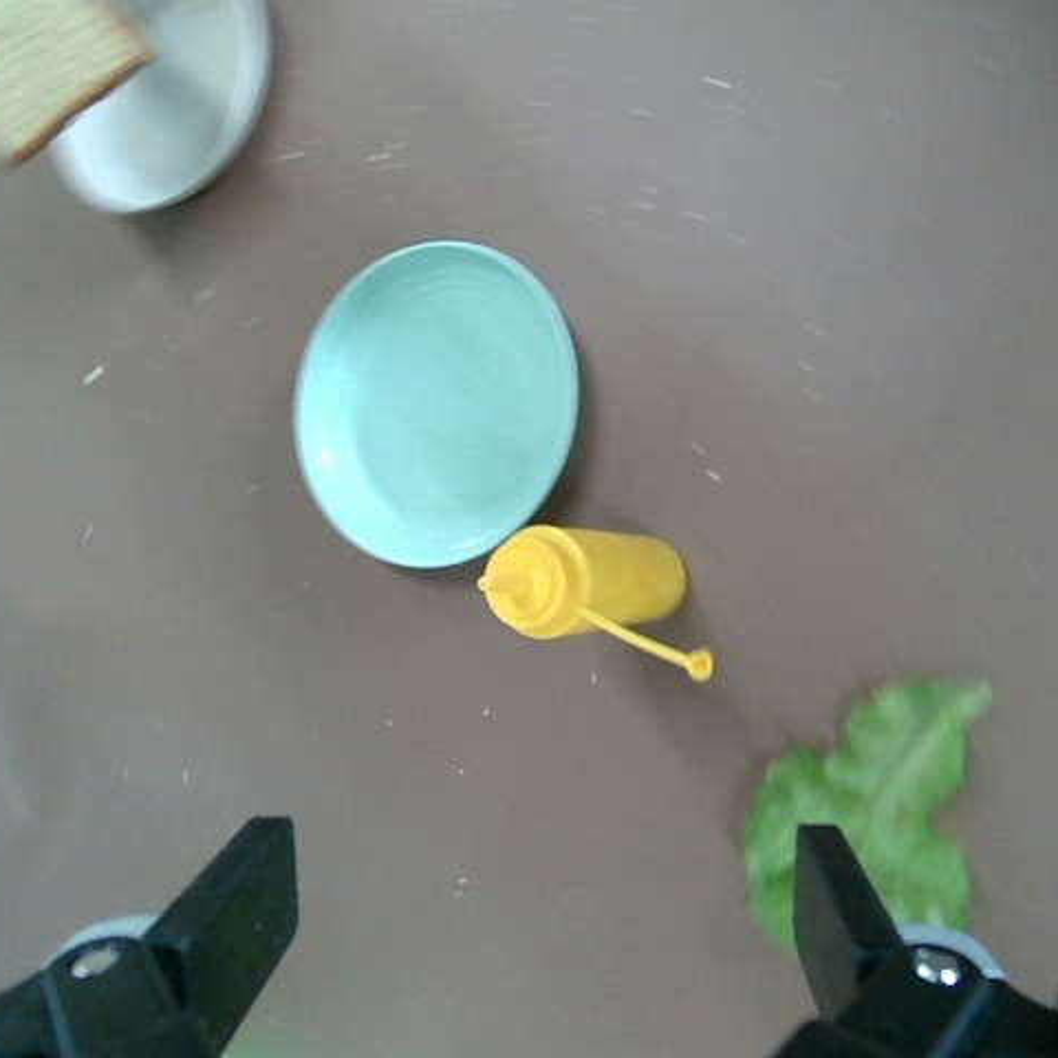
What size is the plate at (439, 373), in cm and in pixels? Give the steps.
Actual size ≈ 19.7 cm
Edge pixels: (437, 243), (437, 565)
Apparent size = 565 - 243 = 322 px
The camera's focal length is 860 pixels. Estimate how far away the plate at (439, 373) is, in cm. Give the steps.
Distance = focal length · actual size / apparent size = 860 · 19.7 / 322 = 52.6 cm
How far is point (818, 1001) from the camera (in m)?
0.129
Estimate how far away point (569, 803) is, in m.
0.502
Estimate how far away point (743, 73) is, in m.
0.476
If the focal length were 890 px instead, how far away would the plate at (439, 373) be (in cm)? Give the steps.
Distance = focal length · actual size / apparent size = 890 · 19.7 / 322 = 54.5 cm
